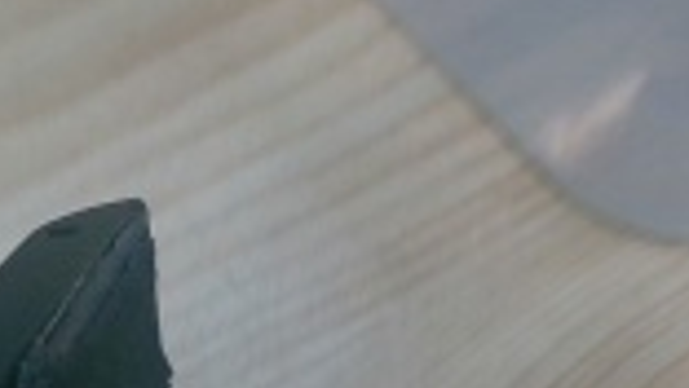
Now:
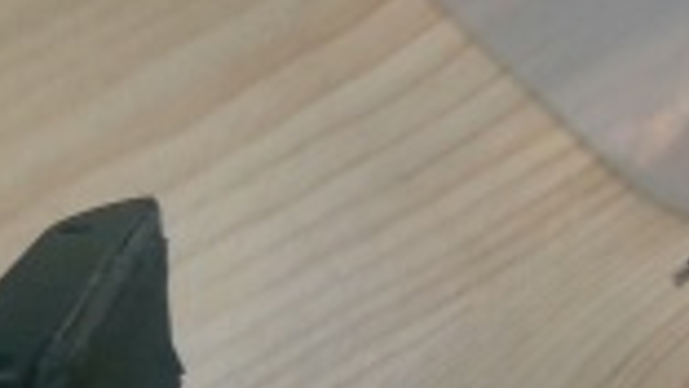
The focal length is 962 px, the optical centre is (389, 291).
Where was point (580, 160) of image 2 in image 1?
[509, 162]
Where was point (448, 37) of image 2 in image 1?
[368, 19]
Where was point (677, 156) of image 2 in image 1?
[615, 162]
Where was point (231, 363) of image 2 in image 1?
hidden
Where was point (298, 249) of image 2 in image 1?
[191, 248]
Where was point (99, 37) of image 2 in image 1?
out of view
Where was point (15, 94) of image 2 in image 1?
out of view
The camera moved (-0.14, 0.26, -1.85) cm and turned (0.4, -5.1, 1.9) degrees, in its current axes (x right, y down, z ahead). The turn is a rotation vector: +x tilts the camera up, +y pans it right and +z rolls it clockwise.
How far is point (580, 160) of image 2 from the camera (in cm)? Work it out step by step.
Match in image 1: (509, 162)
Lens distortion: small
Corrected for the turn = (509, 162) rotated by (-0.4, 5.1, -1.9) degrees = (593, 162)
Parallax in x = 593 - 580 = 13 px
Pixels from centre = 593 - 389 = 204 px
Depth = (focal length * move right - pixels from centre * move ahead) / parallax = (962 * (-0.14) - 204 * (-1.85)) / 13 = (-134.68 - (-377.4)) / 13 = 242.72 / 13 = 18.7 cm
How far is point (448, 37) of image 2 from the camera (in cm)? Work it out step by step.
Match in image 1: (368, 19)
Lens distortion: small
Corrected for the turn = (368, 19) rotated by (-0.4, 5.1, -1.9) degrees = (445, 25)
Parallax in y = 25 - 37 = -12 px
Pixels from centre = 25 - 291 = -266 px
Depth = (focal length * move down - pixels from centre * move ahead) / parallax = (962 * 0.26 - (-266) * (-1.85)) / (-12) = (250.12 - 492.1) / (-12) = -241.98 / (-12) = 20.2 cm
